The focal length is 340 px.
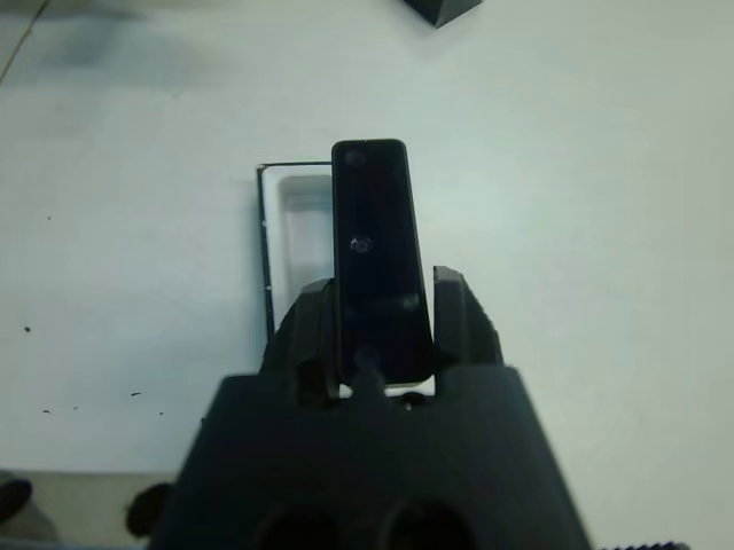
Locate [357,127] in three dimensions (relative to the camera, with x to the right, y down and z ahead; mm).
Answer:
(-13, -101, 206)

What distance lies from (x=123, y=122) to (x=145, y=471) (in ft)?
0.596

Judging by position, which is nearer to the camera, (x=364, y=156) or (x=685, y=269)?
(x=364, y=156)

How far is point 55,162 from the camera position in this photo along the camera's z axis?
0.575ft

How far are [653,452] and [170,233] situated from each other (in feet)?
0.911

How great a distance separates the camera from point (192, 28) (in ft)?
0.689

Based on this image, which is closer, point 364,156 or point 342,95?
point 364,156

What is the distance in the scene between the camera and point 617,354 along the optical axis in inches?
7.50

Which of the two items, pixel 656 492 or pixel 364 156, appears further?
pixel 656 492

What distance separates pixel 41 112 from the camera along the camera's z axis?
0.182m

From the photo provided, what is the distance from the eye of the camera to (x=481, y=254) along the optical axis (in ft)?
0.639

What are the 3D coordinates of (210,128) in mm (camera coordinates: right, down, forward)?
(-95, -94, 192)

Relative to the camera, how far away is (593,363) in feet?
0.614

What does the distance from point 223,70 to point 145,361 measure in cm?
17.4

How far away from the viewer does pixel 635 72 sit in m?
0.254

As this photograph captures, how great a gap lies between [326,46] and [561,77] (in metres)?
0.166

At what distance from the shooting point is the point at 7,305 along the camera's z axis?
0.154 meters
